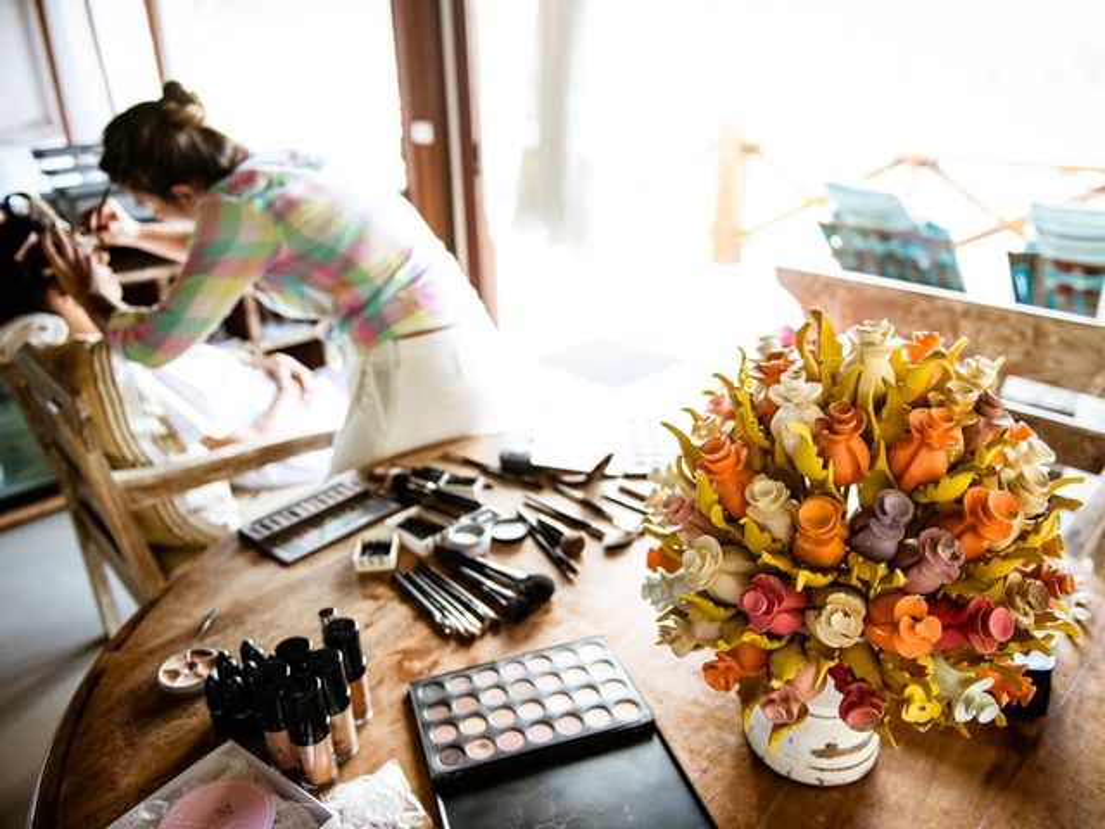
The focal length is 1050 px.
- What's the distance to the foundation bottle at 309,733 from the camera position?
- Approx. 981 millimeters
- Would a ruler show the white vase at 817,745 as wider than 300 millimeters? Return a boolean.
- False
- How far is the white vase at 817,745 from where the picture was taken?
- Approx. 995 millimeters
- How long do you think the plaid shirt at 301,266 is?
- Approx. 575 millimeters
